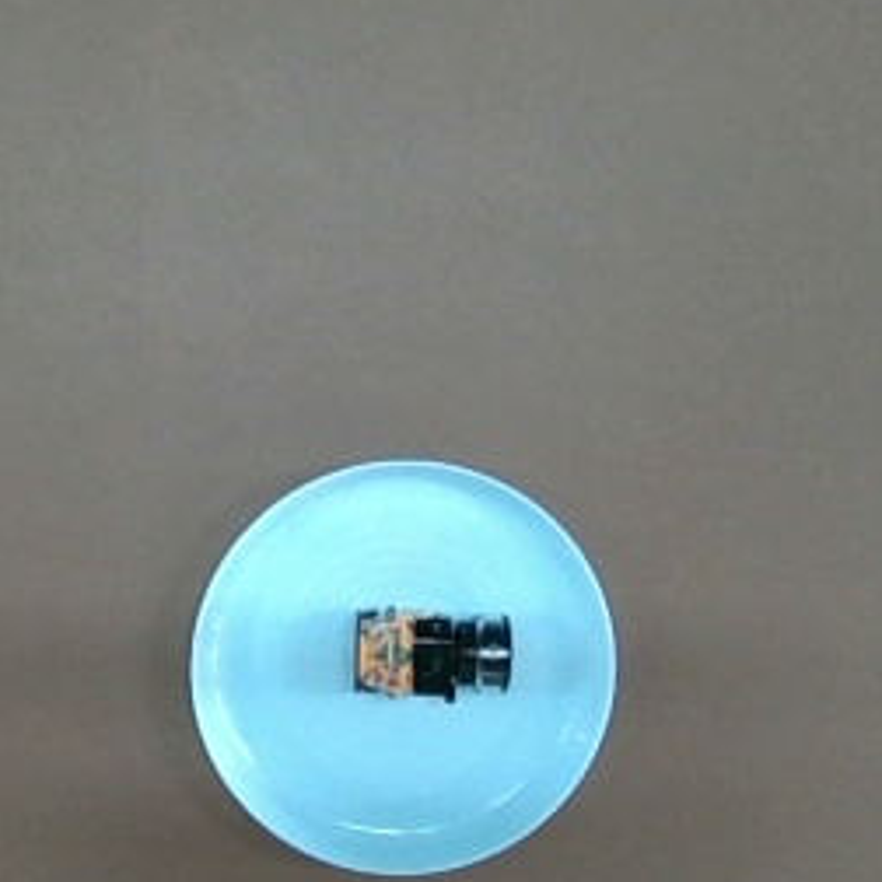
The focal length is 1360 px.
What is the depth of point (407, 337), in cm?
58.6
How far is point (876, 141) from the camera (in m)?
0.570
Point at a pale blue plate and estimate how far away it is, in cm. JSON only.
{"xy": [376, 782], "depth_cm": 61.6}
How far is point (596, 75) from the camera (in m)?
0.568
